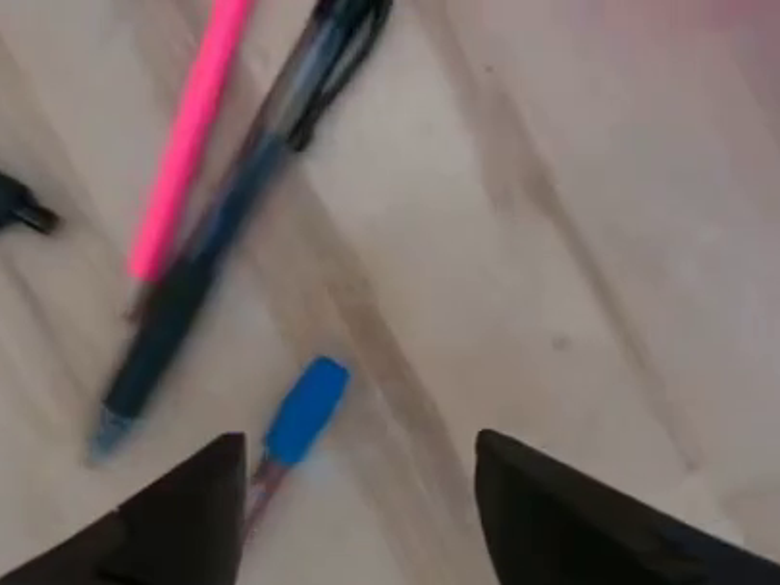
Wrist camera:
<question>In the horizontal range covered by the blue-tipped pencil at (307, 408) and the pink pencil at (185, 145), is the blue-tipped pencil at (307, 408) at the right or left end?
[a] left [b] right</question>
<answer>b</answer>
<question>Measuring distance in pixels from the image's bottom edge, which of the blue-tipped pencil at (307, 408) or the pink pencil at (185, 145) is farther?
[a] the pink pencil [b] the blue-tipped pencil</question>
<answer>a</answer>
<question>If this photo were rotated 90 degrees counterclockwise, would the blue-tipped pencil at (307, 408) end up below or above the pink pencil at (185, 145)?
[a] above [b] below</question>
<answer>a</answer>
